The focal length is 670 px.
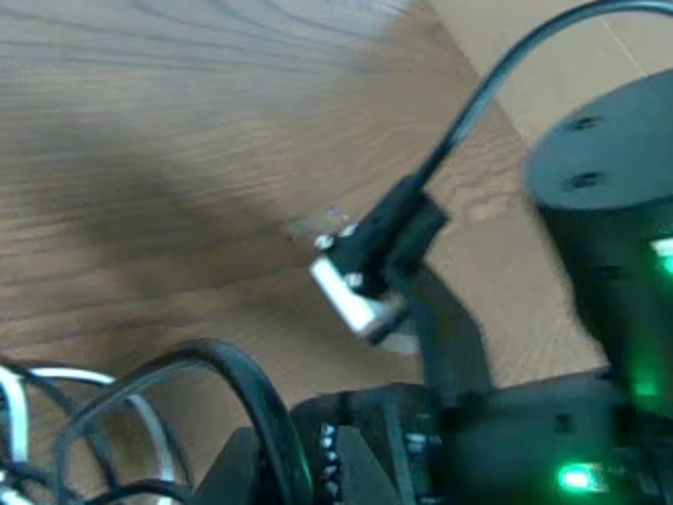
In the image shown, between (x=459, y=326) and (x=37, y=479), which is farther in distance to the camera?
(x=37, y=479)

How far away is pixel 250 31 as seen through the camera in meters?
0.586

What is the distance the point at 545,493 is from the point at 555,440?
0.014 meters

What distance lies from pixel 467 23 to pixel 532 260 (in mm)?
384

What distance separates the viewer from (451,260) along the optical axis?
24.23 inches

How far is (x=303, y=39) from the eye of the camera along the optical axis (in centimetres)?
64.5

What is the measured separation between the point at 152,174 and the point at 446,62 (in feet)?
1.858

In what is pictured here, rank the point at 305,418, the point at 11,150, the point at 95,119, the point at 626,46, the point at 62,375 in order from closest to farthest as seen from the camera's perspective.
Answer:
the point at 305,418 < the point at 62,375 < the point at 11,150 < the point at 95,119 < the point at 626,46

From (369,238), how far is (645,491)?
0.109 m

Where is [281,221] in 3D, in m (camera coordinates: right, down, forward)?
(-0.041, -0.023, 0.481)

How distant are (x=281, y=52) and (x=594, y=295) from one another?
518 mm

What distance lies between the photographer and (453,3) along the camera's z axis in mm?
937

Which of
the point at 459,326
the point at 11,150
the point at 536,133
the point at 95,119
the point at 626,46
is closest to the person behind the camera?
the point at 459,326

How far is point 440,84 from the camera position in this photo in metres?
0.827

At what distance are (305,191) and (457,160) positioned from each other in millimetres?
273

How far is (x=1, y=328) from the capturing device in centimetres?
30.3

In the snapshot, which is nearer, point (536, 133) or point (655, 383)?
point (655, 383)

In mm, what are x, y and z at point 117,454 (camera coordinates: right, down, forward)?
(-104, 96, 312)

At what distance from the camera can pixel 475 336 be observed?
0.235 meters

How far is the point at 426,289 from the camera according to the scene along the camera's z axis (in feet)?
0.740

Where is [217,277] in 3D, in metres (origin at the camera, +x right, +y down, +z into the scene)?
(-0.075, 0.015, 0.413)

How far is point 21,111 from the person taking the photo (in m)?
0.372

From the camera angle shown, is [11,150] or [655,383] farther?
[11,150]
